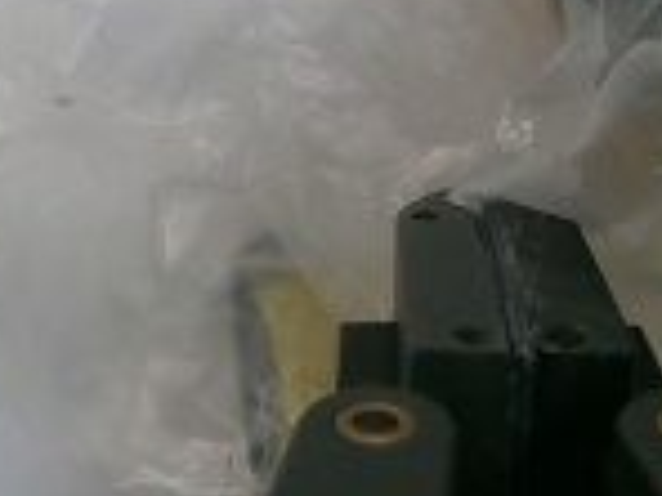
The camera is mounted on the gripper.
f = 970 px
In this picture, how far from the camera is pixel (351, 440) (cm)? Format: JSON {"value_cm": 7.4}
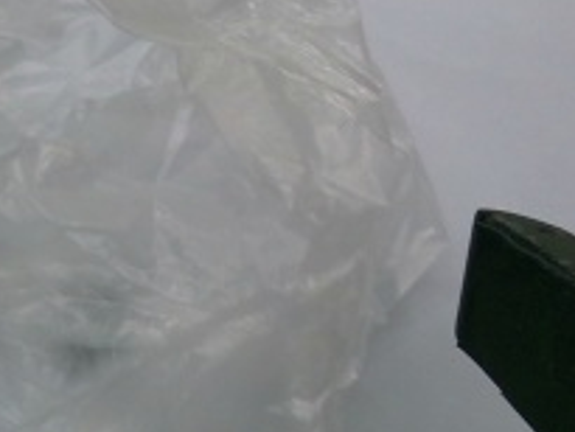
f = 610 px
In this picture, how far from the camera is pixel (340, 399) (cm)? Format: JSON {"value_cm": 17.3}
